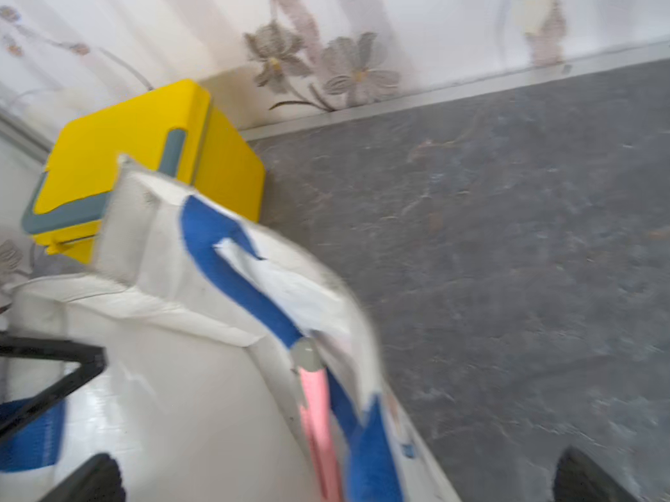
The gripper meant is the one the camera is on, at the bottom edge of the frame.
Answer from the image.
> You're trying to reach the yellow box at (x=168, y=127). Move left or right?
left
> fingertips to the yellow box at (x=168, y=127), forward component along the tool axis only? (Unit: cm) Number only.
37.7
